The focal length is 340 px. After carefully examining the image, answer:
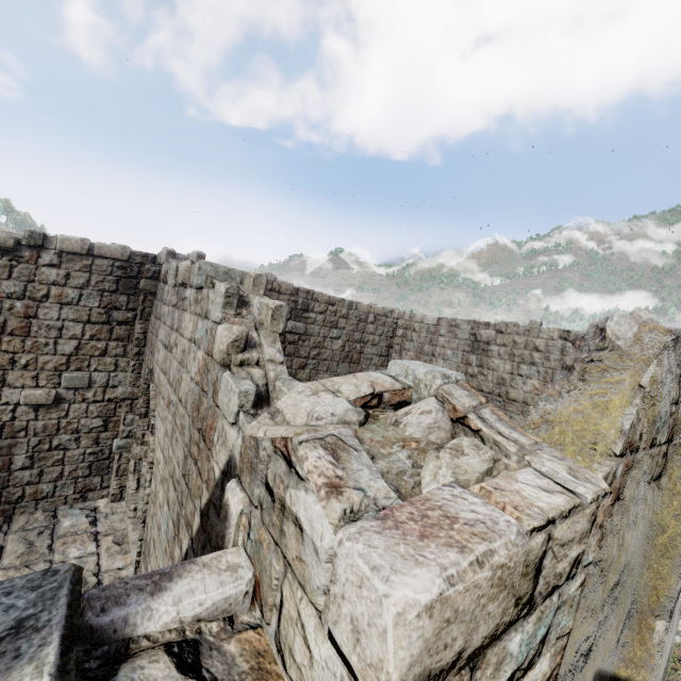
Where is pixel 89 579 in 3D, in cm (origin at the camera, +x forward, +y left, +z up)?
(693, 510, -486)

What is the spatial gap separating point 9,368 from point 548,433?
10.7 metres

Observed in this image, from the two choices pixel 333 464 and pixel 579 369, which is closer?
pixel 333 464

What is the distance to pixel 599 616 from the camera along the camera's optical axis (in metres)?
2.93

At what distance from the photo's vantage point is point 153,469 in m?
6.80

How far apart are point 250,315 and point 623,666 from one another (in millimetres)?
6010

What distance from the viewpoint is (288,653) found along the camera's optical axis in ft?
4.23

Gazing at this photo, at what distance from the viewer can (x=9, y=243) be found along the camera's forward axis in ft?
24.6

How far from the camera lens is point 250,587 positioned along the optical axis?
1.51m

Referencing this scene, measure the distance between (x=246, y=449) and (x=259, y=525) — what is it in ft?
1.23

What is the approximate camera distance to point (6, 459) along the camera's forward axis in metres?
8.13

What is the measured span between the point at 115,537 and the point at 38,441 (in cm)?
308

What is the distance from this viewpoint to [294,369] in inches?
477

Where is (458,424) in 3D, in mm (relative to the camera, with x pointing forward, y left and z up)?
(1956, -675, -480)

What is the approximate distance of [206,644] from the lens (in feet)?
4.35

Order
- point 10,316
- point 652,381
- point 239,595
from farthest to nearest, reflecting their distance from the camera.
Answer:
point 10,316 → point 652,381 → point 239,595

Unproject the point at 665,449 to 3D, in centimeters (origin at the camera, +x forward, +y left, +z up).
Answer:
(361, -345, -116)

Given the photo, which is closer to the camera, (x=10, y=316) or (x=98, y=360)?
(x=10, y=316)

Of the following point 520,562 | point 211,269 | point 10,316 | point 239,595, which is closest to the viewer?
point 520,562

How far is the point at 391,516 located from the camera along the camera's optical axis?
1.08 meters

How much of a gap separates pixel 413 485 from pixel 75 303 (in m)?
9.74

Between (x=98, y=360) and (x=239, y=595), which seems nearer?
(x=239, y=595)

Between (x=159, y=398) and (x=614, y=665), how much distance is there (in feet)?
25.1
